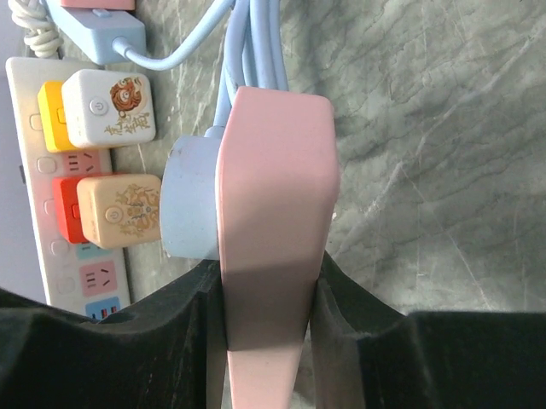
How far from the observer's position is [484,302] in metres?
0.138

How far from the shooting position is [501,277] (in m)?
0.132

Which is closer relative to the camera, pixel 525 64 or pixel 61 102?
pixel 525 64

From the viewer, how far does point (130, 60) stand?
0.896 ft

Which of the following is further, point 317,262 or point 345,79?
point 345,79

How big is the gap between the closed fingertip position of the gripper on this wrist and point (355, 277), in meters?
0.056

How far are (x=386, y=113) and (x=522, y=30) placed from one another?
0.183 feet

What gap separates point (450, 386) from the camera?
3.0 cm

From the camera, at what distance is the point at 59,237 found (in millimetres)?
384

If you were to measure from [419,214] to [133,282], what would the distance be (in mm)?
358

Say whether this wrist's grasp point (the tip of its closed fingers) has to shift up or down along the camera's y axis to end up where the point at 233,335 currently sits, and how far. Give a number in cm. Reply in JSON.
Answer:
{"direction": "down", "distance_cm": 2.5}

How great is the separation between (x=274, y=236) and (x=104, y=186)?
0.239 meters

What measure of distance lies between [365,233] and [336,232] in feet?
0.059

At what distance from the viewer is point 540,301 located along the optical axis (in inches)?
4.87

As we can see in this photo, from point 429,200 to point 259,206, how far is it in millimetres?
90

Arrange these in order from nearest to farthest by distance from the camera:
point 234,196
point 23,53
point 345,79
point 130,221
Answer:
point 234,196
point 345,79
point 130,221
point 23,53

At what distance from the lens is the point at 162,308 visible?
0.081m

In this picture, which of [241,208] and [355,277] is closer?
[241,208]

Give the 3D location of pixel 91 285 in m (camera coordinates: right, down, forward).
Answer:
(-0.194, 0.087, 0.403)

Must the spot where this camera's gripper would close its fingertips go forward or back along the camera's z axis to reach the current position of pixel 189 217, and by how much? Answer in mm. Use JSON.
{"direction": "back", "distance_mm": 35}

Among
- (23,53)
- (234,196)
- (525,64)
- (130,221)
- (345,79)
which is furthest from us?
(23,53)

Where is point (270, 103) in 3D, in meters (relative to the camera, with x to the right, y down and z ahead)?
(-0.001, -0.026, 0.095)

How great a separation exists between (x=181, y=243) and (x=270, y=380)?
0.063 meters

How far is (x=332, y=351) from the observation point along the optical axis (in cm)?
7.9

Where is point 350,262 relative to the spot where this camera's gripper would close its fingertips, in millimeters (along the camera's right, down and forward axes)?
(39, 11, 35)

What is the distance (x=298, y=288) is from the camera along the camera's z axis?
10.6 cm

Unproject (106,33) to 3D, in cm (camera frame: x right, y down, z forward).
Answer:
(-12.2, -12.5, 27.3)
